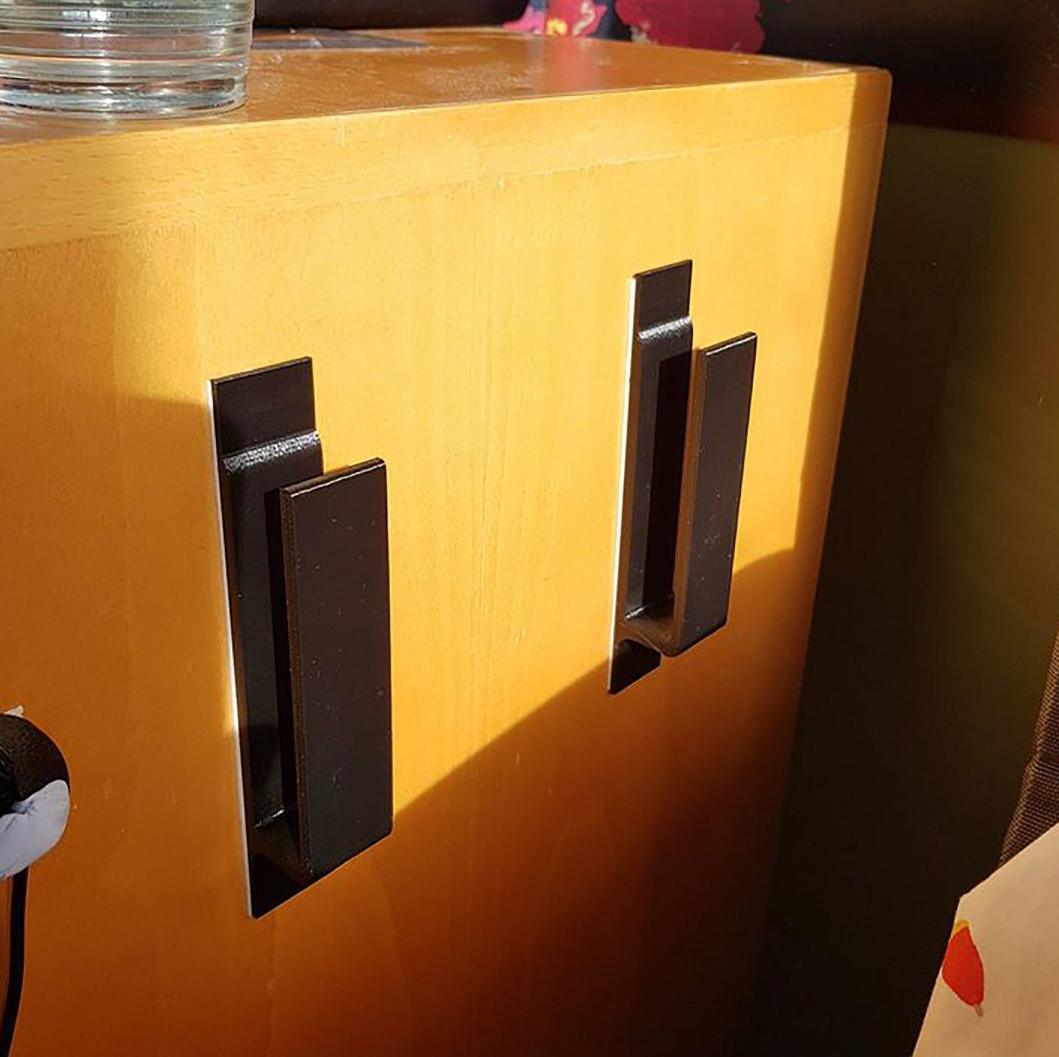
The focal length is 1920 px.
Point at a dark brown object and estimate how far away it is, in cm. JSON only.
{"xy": [302, 635], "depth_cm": 45.1}
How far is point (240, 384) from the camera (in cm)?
43.4
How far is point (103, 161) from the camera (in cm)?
39.5
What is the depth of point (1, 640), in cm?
41.2
